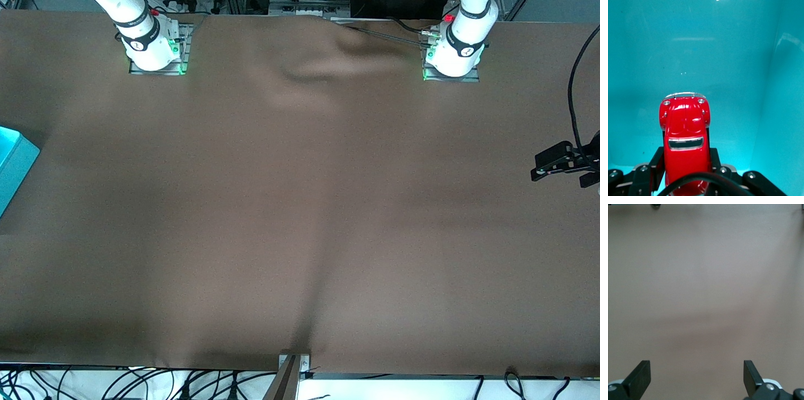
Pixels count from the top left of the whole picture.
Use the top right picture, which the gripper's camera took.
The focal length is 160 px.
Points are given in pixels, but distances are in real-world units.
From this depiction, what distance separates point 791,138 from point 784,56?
0.303ft

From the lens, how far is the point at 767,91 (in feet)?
0.696

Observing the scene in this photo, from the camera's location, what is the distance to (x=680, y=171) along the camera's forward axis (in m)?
0.121

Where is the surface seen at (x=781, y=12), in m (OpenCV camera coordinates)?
(0.086, -0.098, 0.184)

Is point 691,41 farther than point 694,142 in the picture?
Yes

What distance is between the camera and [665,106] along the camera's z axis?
0.138 m

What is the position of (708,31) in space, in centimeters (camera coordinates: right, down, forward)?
(0.3, -7.8, 18.4)

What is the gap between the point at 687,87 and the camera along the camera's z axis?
0.203 metres

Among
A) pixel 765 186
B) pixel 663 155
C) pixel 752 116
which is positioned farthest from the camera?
pixel 752 116

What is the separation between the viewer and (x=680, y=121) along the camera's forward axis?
5.03 inches

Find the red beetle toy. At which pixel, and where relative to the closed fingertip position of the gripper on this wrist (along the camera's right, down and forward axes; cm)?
(686, 130), offset (0.2, -3.5, -3.7)

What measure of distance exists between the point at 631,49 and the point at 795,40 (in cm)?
18.5

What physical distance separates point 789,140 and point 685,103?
4.98 inches

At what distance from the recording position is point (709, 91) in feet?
0.681

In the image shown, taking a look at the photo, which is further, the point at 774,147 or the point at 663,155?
the point at 774,147

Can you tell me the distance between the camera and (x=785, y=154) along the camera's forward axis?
0.604 feet

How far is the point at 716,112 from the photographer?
8.59 inches

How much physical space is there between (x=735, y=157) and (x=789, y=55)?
0.161m
